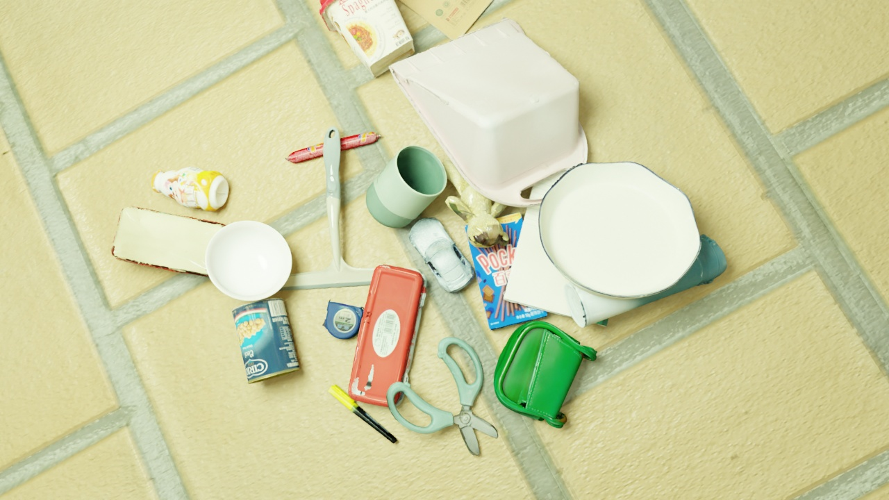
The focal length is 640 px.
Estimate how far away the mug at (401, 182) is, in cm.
91.7
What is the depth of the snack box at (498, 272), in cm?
92.3
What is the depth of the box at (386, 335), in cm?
92.0
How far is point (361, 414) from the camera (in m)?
0.915
